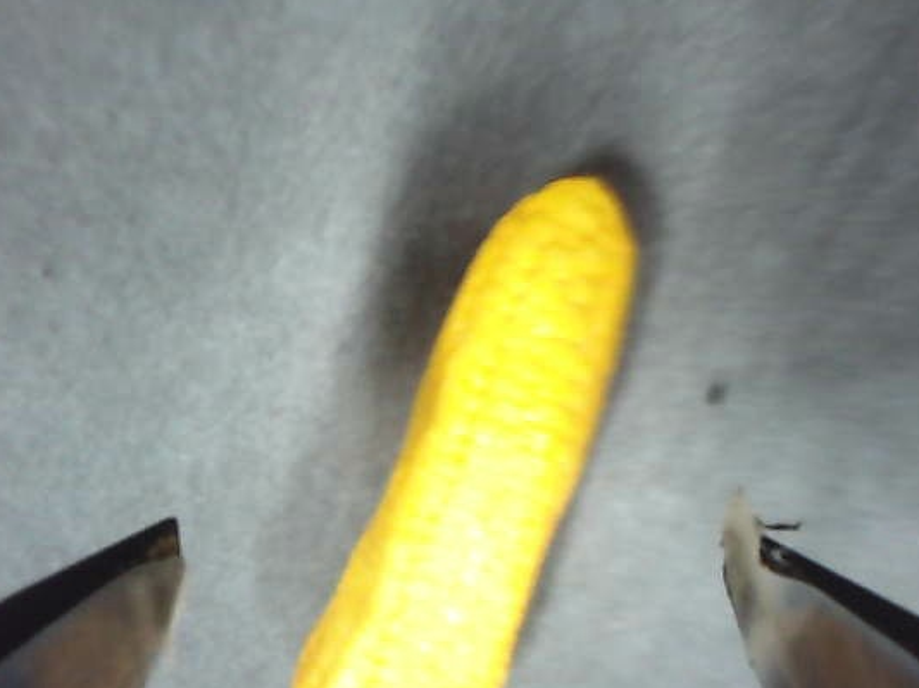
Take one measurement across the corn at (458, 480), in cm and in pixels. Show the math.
Actual size ~ 3.4 cm
Opposite edges: (399, 459), (559, 517)
Apparent size = sqrt((559 - 399)**2 + (517 - 459)**2) = 170 px
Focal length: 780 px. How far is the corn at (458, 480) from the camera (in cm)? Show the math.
Depth = focal length * actual size / apparent size = 780 * 3.4 / 170 = 15.6 cm
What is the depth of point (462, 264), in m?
0.17
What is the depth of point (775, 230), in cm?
16.1
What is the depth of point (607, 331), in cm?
14.8
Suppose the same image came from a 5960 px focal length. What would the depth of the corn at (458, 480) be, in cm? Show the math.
Depth = focal length * actual size / apparent size = 5960 * 3.4 / 170 = 119.2 cm
